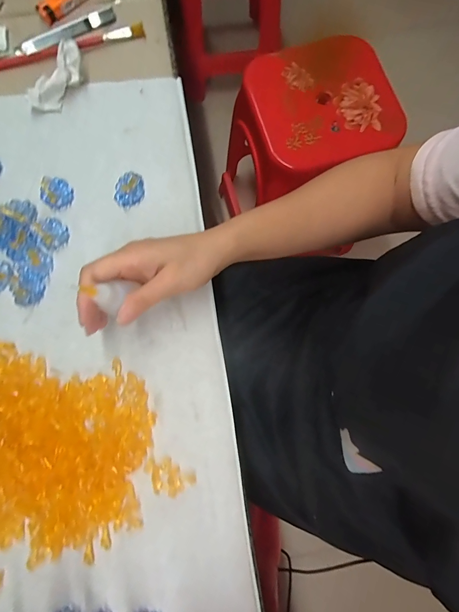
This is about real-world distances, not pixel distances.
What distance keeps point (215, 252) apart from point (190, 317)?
71 millimetres

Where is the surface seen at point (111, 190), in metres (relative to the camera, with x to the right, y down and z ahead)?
(-0.124, -0.121, 0.310)

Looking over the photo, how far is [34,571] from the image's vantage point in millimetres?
244

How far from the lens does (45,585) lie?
0.242 m

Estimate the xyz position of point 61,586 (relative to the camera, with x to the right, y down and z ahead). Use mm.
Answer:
(-139, 232, 243)

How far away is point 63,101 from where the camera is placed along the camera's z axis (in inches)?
13.01

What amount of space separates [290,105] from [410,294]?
0.563 meters

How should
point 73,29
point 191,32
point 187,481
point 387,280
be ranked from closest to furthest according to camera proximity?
point 387,280 → point 187,481 → point 73,29 → point 191,32

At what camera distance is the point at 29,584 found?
242mm

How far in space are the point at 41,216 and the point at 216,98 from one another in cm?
112.1

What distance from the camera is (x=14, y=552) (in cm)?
24.6

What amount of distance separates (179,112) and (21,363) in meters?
0.307

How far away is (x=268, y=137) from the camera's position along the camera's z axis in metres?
0.593

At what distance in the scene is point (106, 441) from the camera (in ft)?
0.839

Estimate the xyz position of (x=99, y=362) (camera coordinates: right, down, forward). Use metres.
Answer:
(-0.123, 0.053, 0.278)

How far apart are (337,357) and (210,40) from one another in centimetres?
158.2

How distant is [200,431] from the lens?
0.262 m

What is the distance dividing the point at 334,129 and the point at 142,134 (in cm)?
44.7

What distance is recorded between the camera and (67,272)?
0.298 meters

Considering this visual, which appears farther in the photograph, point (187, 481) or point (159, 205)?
point (159, 205)

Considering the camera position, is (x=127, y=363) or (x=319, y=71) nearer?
(x=127, y=363)

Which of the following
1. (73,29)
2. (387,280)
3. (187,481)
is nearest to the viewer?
(387,280)
